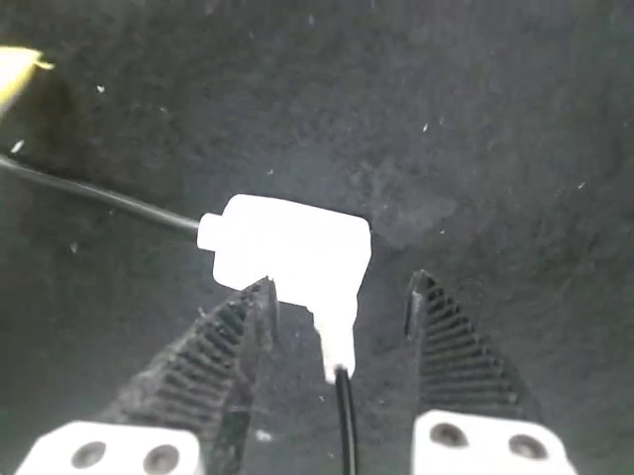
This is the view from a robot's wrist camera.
How much is the distance from point (542, 105) to point (326, 135)? (in inches) Roughly is fine.
Approx. 3 inches.
How far into the scene is point (402, 35), counting from the camera? (in inches) Roughly is fine.
Approx. 5 inches.
Which is closer: point (306, 398), the white connector block at (288, 252)?
The white connector block at (288, 252).
